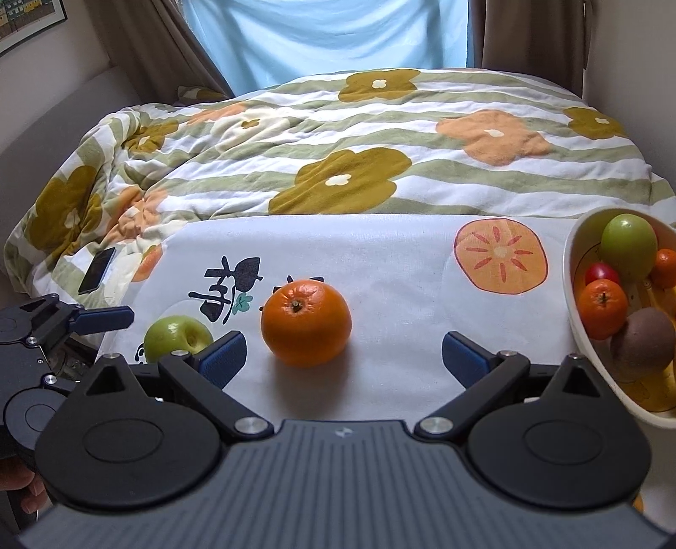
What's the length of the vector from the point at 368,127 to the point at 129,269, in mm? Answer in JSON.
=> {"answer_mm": 677}
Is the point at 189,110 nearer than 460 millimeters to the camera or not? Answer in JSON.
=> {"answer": false}
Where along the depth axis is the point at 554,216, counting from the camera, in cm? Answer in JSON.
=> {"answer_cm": 47.6}
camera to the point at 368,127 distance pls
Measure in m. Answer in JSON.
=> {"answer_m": 0.765}
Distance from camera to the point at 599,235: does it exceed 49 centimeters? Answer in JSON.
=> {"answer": false}
